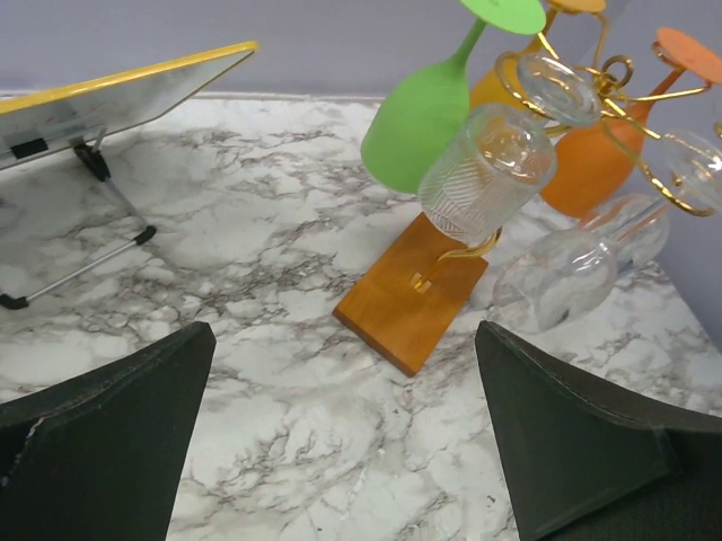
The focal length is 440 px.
measured depth of the surface at [159, 129]: 58.1 centimetres
the surface at [148, 53] depth (from camera): 57.1 centimetres
closer to viewer the surface at [199, 512] vs the surface at [18, 234]: The surface at [199, 512]
distance from camera to the surface at [237, 83]: 65.9 centimetres
3D dist the surface at [199, 512] to the surface at [148, 53]: 54.9 centimetres
Euclidean the surface at [237, 83]–the surface at [221, 65]: 31.0 centimetres
